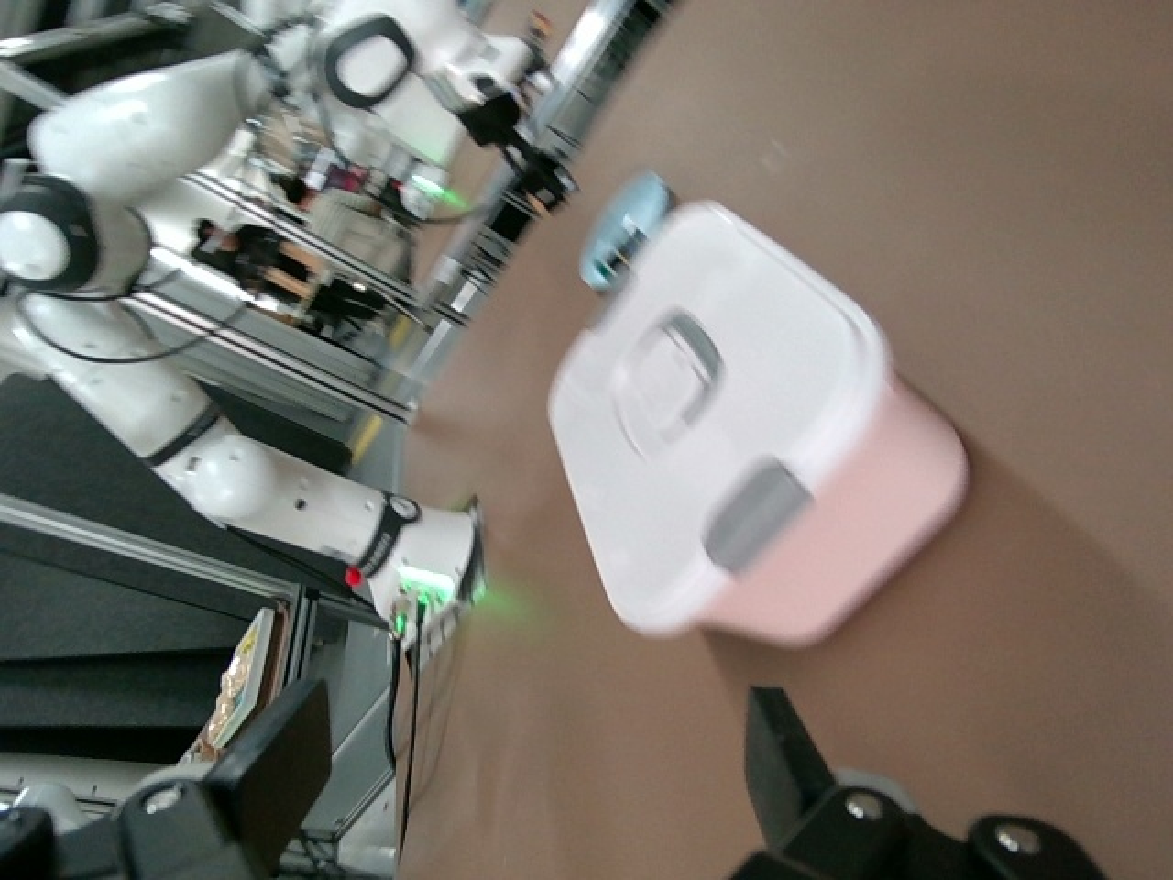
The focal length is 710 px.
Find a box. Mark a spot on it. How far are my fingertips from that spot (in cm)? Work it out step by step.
Where the fingertips would meet: at (544, 701), depth ≈ 16.4 cm
Box: at (735, 422), depth ≈ 42.6 cm
Forward = object depth - fingertip depth = 42.6 - 16.4 = 26.2 cm
Right of the fingertips ≈ 9.8 cm
Down from the fingertips ≈ -7.2 cm
Distance = √(forward² + right² + down²) = √(26.2² + 9.8² + (-7.2)²) = 28.9 cm
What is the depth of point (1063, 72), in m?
0.53
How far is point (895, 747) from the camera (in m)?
0.42
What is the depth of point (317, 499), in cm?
95.4
